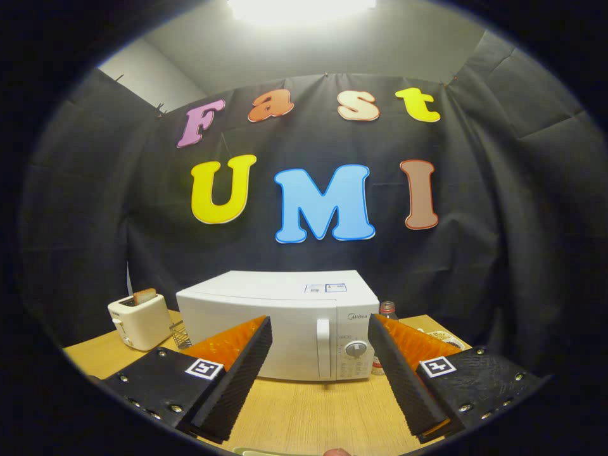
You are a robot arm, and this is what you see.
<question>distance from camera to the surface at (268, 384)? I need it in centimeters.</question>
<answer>31.3 centimeters</answer>
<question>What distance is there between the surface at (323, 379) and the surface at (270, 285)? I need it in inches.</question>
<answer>10.1 inches</answer>
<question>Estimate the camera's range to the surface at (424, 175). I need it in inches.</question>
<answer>25.9 inches</answer>
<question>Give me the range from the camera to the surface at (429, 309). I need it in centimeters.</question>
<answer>61.1 centimeters</answer>
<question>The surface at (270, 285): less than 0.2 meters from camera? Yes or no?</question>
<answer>no</answer>
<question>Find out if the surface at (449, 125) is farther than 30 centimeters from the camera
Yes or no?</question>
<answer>yes</answer>
